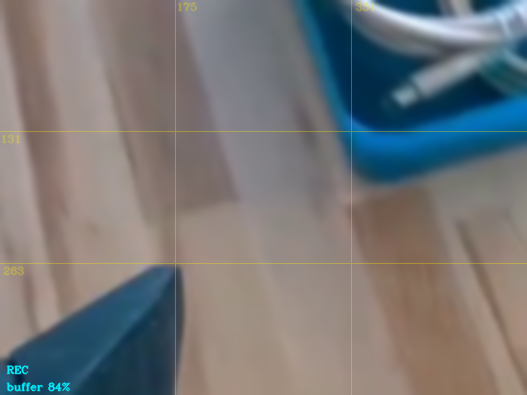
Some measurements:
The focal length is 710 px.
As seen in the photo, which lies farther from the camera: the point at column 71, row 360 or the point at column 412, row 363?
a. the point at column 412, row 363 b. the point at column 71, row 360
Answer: a.
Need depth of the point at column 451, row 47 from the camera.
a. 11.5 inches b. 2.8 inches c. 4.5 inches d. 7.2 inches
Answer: a.
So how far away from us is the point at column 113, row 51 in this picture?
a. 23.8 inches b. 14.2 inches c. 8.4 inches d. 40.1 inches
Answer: b.
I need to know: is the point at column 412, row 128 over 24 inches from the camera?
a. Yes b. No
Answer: b.
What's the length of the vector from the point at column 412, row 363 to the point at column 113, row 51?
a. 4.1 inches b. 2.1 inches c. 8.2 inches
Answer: c.
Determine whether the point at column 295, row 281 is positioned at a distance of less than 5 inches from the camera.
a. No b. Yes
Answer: a.
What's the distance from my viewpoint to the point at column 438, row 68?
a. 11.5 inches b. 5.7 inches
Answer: a.
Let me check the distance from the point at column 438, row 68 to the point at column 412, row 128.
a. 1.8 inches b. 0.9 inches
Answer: a.
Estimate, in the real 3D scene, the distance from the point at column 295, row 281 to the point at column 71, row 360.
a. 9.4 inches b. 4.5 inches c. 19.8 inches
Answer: a.
